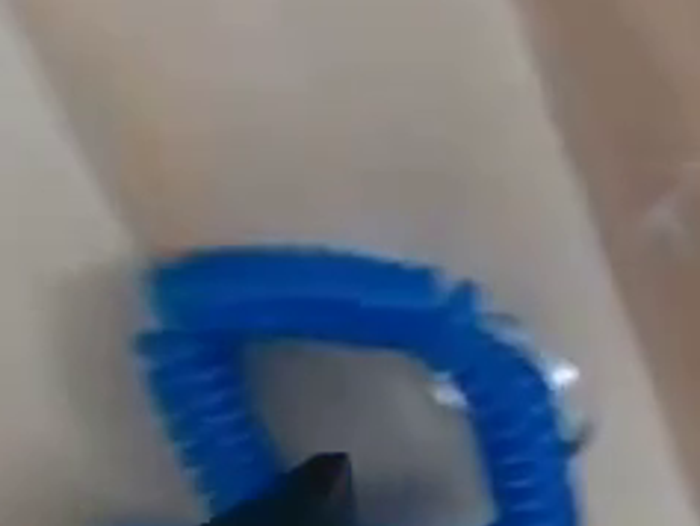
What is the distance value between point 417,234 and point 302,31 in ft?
0.092

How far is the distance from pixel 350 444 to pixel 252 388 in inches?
0.58

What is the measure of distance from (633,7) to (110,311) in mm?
75

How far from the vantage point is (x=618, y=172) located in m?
0.118

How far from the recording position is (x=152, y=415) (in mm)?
131

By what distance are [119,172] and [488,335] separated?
50 millimetres

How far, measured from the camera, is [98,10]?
4.63 inches

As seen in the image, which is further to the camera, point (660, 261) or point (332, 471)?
point (660, 261)

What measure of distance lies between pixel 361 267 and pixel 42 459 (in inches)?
2.18

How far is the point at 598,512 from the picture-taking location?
131 mm

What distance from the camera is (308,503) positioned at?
89 mm

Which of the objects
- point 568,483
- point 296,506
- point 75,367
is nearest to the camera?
point 296,506

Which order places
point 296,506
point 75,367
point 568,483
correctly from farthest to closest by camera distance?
point 75,367 → point 568,483 → point 296,506

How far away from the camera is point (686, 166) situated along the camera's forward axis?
0.117 metres

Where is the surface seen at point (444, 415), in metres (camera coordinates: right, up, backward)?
(0.013, -0.020, -0.124)

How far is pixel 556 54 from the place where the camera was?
115 mm

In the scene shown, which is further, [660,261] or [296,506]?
[660,261]

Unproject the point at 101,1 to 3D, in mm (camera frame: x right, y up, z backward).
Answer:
(-28, 30, -117)

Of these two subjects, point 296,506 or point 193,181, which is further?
point 193,181

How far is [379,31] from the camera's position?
116 millimetres

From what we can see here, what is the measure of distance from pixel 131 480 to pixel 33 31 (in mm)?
58

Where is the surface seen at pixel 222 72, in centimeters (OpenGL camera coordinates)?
(-1.4, 2.2, -11.8)

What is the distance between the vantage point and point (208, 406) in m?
0.115
